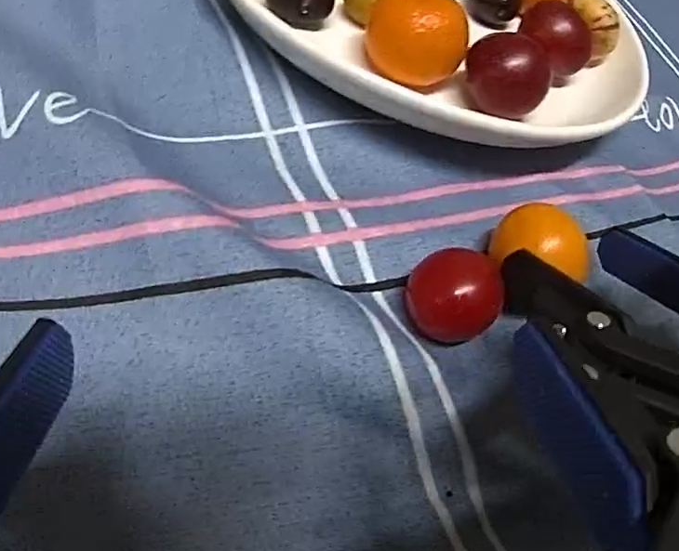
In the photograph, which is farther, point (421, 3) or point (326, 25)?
point (326, 25)

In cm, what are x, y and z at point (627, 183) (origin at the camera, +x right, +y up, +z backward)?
(14.3, 3.9, -25.4)

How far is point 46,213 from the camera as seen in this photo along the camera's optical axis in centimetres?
16.8

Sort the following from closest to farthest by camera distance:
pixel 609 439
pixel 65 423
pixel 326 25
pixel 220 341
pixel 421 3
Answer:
pixel 609 439 → pixel 65 423 → pixel 220 341 → pixel 421 3 → pixel 326 25

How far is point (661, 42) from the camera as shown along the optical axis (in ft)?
1.153

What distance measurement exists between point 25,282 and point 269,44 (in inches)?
5.64

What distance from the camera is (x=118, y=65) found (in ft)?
0.698

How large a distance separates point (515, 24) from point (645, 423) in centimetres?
27.7

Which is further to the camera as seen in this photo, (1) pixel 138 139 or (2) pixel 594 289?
(2) pixel 594 289

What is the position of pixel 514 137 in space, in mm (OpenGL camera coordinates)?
(68, 51, -206)

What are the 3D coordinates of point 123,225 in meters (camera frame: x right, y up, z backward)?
(-0.067, 0.014, -0.168)

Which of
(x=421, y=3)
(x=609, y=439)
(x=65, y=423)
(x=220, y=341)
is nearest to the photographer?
(x=609, y=439)

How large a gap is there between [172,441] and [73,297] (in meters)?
0.054

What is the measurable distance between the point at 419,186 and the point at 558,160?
79 millimetres

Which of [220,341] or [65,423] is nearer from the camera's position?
[65,423]

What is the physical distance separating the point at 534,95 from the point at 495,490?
15.8 cm

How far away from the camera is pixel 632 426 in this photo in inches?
3.21

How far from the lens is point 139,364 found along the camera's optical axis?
161 millimetres

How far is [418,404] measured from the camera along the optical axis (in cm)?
17.4

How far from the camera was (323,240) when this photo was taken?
19.8 centimetres

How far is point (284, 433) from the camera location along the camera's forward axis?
0.163 metres

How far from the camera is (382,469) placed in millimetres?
165

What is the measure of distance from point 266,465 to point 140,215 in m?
0.084
